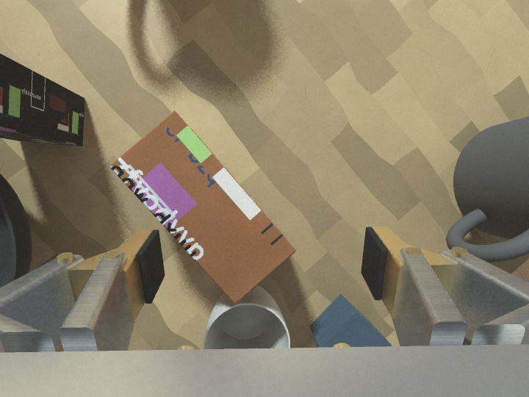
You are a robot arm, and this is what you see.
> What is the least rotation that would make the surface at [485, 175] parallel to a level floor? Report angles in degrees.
88
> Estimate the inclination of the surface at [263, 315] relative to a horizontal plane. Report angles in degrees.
0
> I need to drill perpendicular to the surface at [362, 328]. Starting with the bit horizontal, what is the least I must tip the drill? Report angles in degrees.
90
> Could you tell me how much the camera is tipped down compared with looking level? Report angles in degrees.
85
